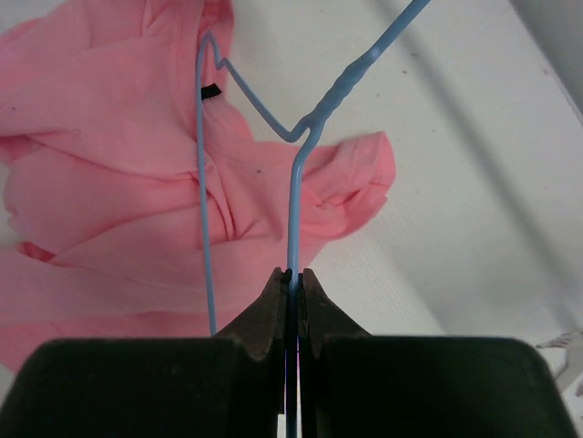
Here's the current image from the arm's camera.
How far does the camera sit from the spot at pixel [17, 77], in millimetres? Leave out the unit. 231
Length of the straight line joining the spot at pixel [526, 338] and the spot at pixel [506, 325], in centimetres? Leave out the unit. 3.0
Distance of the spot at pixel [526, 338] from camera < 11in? no
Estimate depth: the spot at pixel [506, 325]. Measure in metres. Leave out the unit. 0.373
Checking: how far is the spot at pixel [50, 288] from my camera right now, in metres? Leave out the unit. 0.213
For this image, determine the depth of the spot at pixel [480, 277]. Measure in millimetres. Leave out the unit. 372
